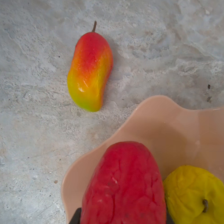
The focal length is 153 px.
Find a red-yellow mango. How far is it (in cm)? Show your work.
Pixel: (89, 67)
Edges: (72, 61), (110, 71)
Apparent size = √((110 − 72)² + (71 − 61)²) = 39 px
True size ≈ 4.3 cm
Depth = focal length × true size ÷ apparent size = 153 × 4.3 ÷ 39 = 16.9 cm
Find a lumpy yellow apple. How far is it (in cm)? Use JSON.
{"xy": [196, 202], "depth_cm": 13.8}
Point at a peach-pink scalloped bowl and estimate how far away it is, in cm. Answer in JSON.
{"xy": [201, 130], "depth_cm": 19.0}
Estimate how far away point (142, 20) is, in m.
0.219
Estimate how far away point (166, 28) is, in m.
0.226
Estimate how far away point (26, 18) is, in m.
0.190
